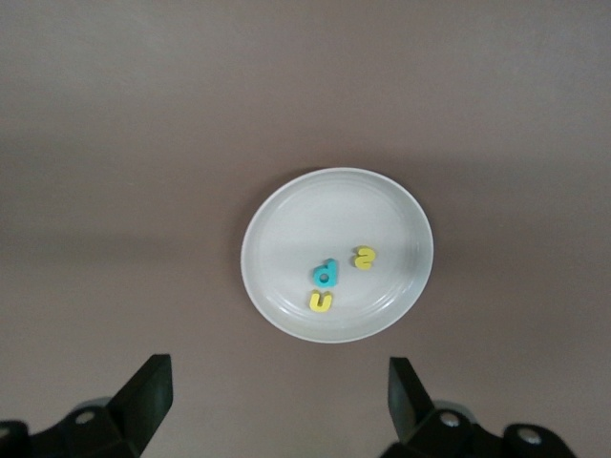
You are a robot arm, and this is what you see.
**More than 30 inches between the camera and the beige plate at x=276, y=204? Write 1 for yes and 0 for no.**
0

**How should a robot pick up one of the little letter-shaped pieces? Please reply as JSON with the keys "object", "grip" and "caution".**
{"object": "small letter-shaped piece", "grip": "pinch it gently by its opposite edges with the fingertips", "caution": "come down slowly so the fingers don't knock or tip the dish beneath it"}

**Can you tell how far point x=80, y=102 is from the camera (inches)? Round it. Number only.**
13

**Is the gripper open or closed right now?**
The gripper is open, with its two dark fingers spread well apart.

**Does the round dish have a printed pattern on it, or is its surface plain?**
The dish's surface is plain, with no printed pattern.

